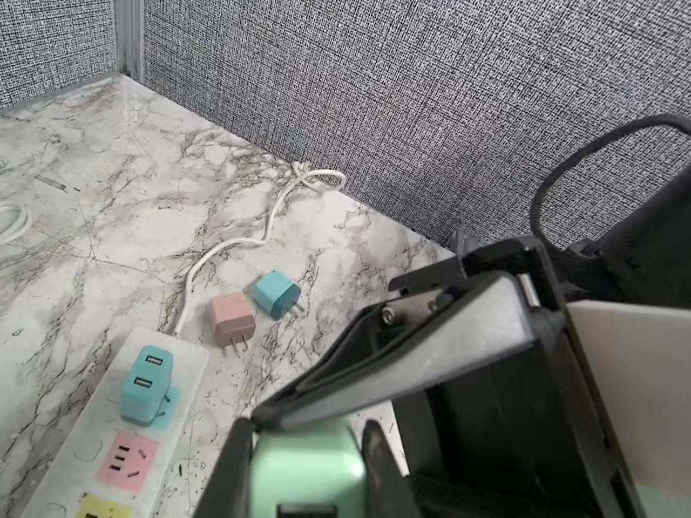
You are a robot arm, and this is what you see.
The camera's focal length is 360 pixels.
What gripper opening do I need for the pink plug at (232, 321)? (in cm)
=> 4.8 centimeters.
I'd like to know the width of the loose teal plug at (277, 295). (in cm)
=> 4.8 centimeters.
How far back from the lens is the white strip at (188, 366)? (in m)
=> 0.329 meters.
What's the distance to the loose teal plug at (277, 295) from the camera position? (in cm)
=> 42.0 centimeters.
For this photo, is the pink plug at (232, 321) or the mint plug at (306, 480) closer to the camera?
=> The mint plug.
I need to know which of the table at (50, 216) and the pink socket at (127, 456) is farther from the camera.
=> The table.
